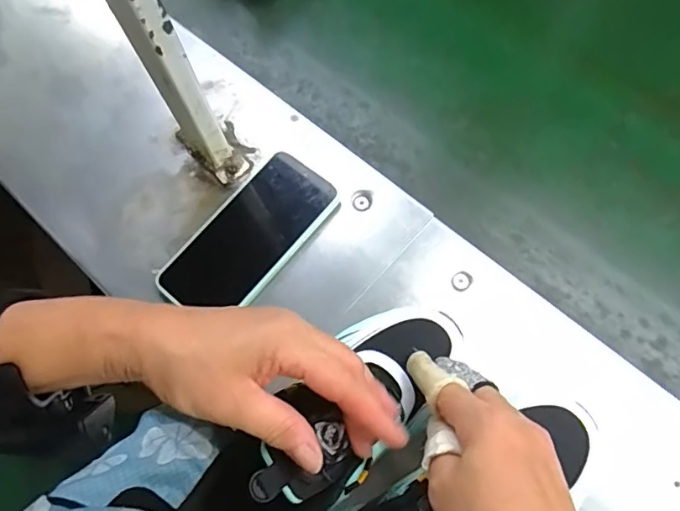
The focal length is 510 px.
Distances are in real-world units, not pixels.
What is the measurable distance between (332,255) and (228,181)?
11.8 centimetres

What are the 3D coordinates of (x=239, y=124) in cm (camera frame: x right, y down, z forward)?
(-9.6, -12.5, 48.6)

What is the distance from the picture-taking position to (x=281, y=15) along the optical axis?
563mm

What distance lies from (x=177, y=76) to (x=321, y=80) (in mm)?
200

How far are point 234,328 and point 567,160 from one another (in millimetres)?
360

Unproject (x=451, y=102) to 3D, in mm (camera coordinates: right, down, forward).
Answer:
(109, -149, 499)

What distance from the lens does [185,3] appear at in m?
0.579

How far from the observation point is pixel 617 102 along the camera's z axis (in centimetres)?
48.7

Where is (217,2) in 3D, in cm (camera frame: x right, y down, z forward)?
(-14.0, -28.8, 58.2)

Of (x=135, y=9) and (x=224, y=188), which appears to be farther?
(x=224, y=188)

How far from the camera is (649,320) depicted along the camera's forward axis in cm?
40.8

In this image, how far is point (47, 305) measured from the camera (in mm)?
258

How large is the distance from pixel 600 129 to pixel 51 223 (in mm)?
507

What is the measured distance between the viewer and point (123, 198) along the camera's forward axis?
1.514 feet

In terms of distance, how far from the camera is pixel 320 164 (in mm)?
460

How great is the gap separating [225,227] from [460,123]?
0.244 metres

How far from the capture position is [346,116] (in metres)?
0.501

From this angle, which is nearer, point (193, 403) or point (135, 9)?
point (193, 403)

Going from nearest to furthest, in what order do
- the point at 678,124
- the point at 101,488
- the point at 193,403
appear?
the point at 193,403 → the point at 101,488 → the point at 678,124

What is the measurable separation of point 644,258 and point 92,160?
1.643ft

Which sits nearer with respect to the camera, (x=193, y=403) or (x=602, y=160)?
(x=193, y=403)

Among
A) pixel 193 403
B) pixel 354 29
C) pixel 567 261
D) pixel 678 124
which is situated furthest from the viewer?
pixel 354 29

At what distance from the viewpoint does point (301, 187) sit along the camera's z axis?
0.437 metres
